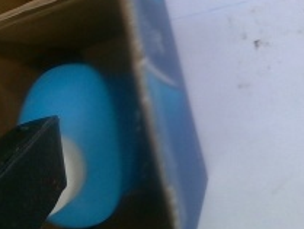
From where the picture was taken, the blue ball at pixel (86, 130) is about 15.9 cm away.
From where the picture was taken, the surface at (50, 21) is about 18.7 cm away.
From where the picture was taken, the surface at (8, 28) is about 17.8 cm away.
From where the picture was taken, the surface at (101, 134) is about 16.2 cm away.
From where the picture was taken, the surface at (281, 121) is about 29.3 cm away.
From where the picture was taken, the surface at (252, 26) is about 28.9 cm away.
